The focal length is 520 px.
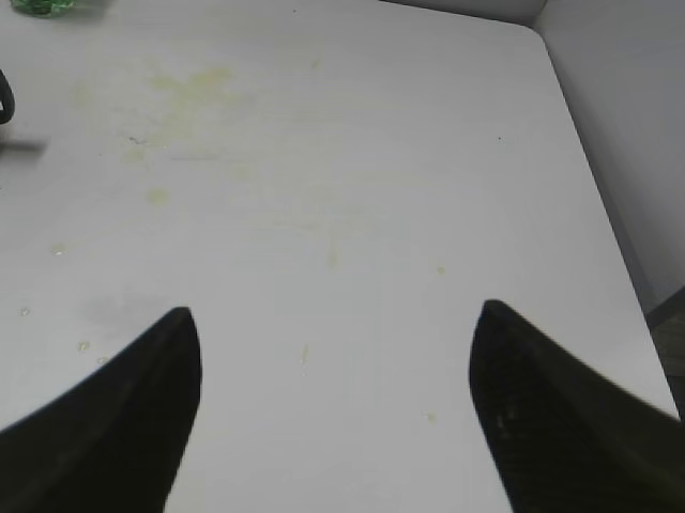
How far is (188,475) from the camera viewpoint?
27.8cm

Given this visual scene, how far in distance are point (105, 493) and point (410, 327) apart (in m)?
0.292

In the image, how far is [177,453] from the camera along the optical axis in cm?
10.5

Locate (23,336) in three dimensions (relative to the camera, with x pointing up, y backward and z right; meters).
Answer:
(-0.058, -0.311, -0.189)

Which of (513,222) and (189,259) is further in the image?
(513,222)

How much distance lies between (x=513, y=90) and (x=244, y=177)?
12.05 inches

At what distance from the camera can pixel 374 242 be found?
15.52 inches

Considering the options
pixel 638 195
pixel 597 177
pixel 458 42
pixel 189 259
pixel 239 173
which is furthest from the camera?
pixel 458 42

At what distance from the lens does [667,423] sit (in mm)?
75

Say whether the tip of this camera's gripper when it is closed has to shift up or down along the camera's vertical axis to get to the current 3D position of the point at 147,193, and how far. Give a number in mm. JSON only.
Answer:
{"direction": "up", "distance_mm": 57}

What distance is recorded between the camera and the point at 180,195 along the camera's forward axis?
394 millimetres

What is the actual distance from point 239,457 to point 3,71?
38.6 centimetres

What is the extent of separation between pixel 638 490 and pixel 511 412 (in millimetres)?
39

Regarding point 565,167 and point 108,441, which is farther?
point 565,167

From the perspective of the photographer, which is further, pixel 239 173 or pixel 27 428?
pixel 239 173

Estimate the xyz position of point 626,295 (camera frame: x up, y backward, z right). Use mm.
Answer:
(-44, -402, 214)

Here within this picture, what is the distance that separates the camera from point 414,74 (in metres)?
0.542

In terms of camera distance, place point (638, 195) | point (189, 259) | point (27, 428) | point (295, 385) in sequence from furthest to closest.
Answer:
point (638, 195), point (189, 259), point (295, 385), point (27, 428)

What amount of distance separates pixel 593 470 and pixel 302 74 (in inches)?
19.13

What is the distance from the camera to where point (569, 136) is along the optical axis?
513 mm

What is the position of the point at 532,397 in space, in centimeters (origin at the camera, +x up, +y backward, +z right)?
(-2.8, -9.2, 3.3)

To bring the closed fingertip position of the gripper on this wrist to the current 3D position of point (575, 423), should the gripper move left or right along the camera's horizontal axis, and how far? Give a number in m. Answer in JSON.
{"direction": "right", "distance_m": 0.035}

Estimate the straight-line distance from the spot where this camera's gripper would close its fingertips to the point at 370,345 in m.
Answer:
0.225

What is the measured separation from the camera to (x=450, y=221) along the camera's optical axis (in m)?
0.419

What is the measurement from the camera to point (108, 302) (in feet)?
1.088

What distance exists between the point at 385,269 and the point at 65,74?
0.327 metres

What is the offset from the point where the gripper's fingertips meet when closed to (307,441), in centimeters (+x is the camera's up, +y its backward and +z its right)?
(-9.0, -17.6, -2.0)
